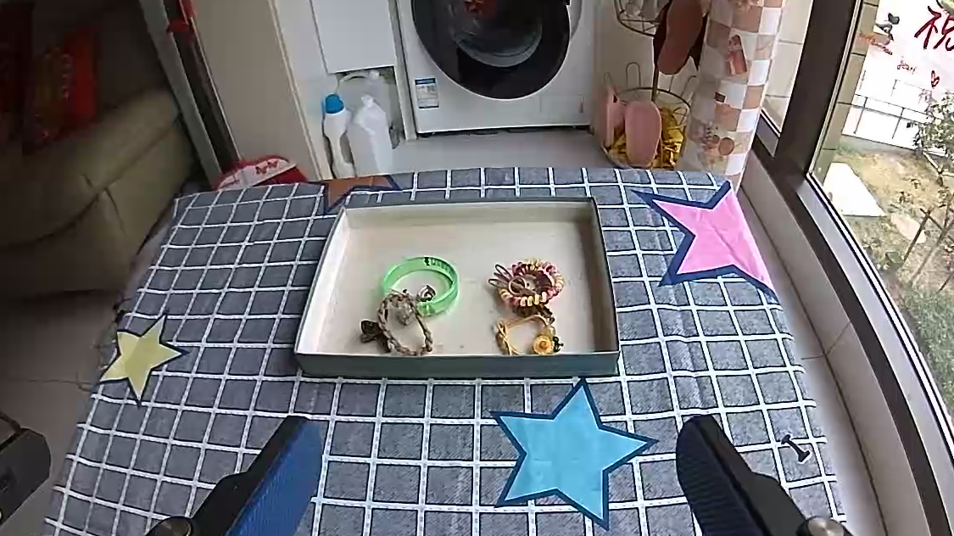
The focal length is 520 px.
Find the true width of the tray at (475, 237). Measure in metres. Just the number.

0.306

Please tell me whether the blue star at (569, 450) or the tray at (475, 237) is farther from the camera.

tray

